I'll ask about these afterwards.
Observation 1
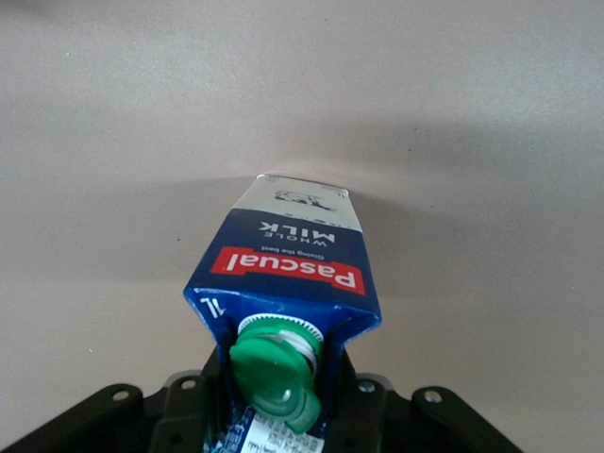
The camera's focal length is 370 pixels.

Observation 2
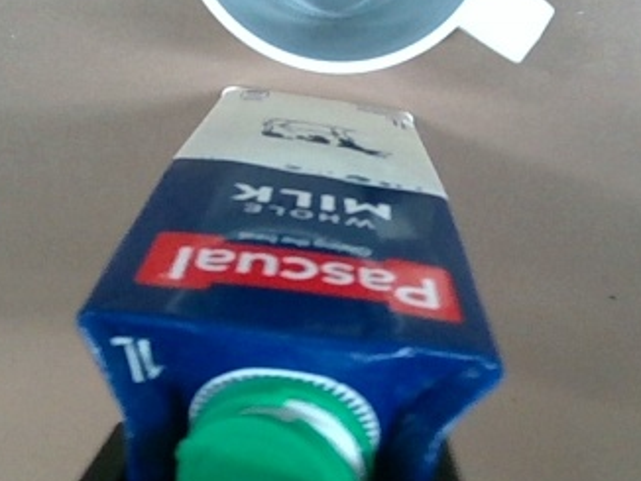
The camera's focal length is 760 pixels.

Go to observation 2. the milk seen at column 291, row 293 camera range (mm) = 126
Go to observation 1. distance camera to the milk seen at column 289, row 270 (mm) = 142
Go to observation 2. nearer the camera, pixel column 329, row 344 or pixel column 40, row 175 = pixel column 329, row 344
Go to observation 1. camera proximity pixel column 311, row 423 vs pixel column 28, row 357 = pixel column 311, row 423
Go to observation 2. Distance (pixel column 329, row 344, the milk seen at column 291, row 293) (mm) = 15
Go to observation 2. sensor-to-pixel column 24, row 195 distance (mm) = 311
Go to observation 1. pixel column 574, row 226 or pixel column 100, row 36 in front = pixel column 100, row 36
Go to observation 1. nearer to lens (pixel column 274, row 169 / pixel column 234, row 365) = pixel column 234, row 365
